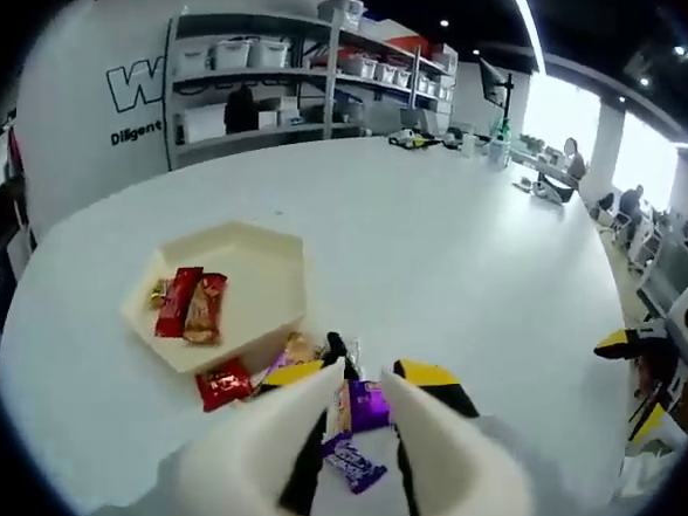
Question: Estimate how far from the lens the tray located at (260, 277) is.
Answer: I'd estimate 25.5 cm.

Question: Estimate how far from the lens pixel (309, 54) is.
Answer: I'd estimate 207.1 cm.

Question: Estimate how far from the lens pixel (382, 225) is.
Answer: I'd estimate 37.5 cm.

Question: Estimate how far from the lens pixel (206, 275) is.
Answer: I'd estimate 22.8 cm.

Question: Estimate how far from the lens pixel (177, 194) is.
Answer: I'd estimate 47.4 cm.

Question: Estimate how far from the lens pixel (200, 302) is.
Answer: I'd estimate 20.0 cm.

